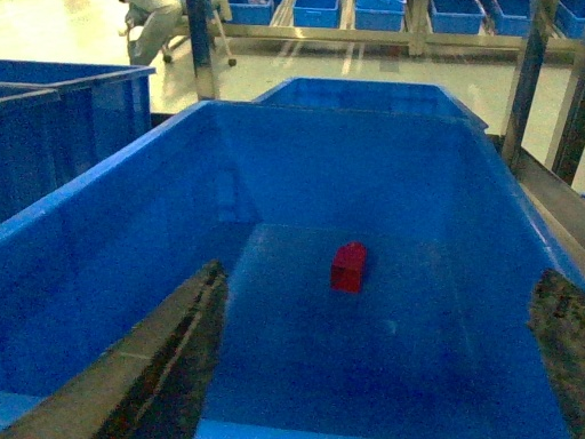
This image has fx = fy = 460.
> Would you say the red block at <347, 266> is wider than 10 millimeters? Return JSON.
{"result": true}
> how long is the thing, the red block at <347, 266>
[millimetres] No need to be exact. Return JSON.
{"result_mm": 57}
> The blue box at <91, 241> is how far from the camera, in millimetres? No need to be exact. Return JSON.
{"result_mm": 326}
> distance from camera to the red block at <347, 266>, in millimetres? No need to be exact. Return JSON.
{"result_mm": 487}
> Tell me the distance between the blue box at <91, 241> and the red block at <347, 266>. [millimetres] No need to be exact. Return JSON.
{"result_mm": 252}
